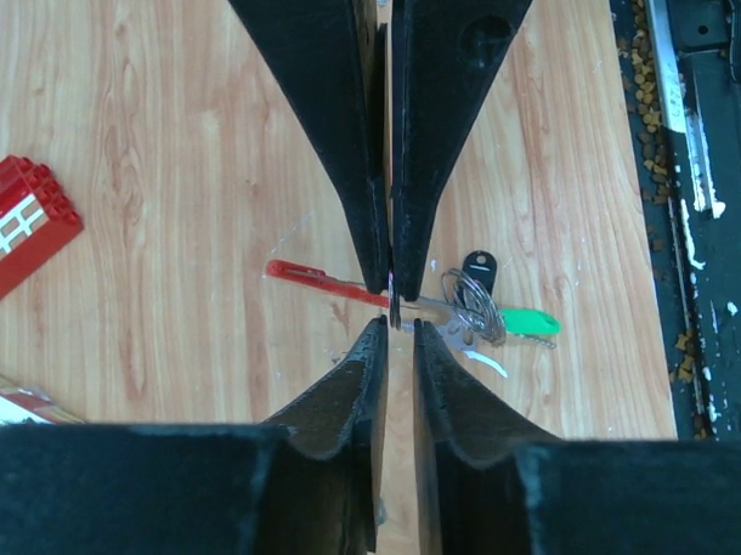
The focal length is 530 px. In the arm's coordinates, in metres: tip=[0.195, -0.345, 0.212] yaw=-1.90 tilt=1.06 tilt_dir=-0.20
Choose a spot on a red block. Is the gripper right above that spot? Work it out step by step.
Red block: pixel (11, 221)
Where the gripper would land: (465, 342)
Error right in the image ≈ -0.353 m
Error up in the image ≈ 0.090 m
Image right, in the arm's axes = (cos(yaw), sin(yaw)) = (cos(-1.90), sin(-1.90)) = (-0.323, -0.946)
Image up, in the arm's axes = (-sin(yaw), cos(yaw)) = (0.946, -0.323)
Move = error right × image right + error up × image up = -0.353 × (-0.323, -0.946) + 0.090 × (0.946, -0.323) = (0.199, 0.305) m
Target = tip + move = (0.195, -0.345) + (0.199, 0.305) = (0.394, -0.040) m
Distance to move = √(0.199² + 0.305²) = 0.364 m
Lined up (within 0.02 m)? 0.364 ≥ 0.02, so no
